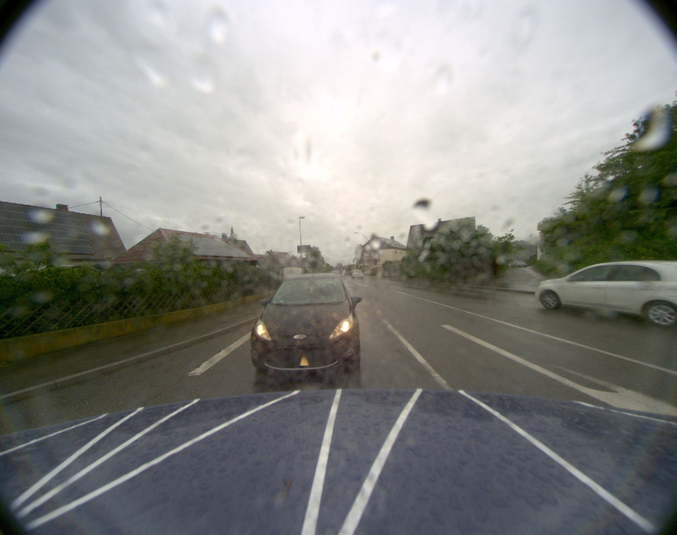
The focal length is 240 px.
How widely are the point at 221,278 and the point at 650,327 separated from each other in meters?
13.0

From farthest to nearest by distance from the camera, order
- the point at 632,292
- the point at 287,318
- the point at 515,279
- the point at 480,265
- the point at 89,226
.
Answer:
1. the point at 89,226
2. the point at 480,265
3. the point at 515,279
4. the point at 632,292
5. the point at 287,318

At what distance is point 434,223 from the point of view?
40.6 m

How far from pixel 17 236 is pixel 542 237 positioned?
154 feet

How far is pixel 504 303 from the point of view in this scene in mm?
9905

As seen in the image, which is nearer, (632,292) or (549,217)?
(632,292)

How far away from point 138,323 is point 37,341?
169 cm

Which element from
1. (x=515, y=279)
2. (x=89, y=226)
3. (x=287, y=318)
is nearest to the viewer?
(x=287, y=318)

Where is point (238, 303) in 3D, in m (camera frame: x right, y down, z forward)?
(-4.36, 1.43, 10.25)

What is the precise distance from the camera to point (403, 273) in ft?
103

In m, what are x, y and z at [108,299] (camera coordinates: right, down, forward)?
(-5.68, 0.73, 5.85)

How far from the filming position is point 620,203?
41.2 ft

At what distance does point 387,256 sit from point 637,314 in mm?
63067

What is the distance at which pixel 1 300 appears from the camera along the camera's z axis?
4441 mm

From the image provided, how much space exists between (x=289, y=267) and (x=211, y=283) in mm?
27778

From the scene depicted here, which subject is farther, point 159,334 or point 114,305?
point 159,334

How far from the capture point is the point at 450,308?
928 centimetres

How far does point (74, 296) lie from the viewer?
5.54 meters

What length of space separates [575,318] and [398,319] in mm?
5038

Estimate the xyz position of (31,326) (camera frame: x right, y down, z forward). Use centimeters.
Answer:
(-605, 111, 467)

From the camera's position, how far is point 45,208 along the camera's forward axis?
21.6 metres

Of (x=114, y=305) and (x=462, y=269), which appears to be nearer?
(x=114, y=305)

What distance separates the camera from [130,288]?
6.12m
